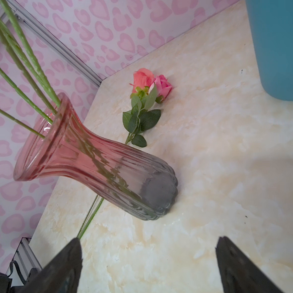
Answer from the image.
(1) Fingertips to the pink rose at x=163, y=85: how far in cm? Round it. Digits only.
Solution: 36
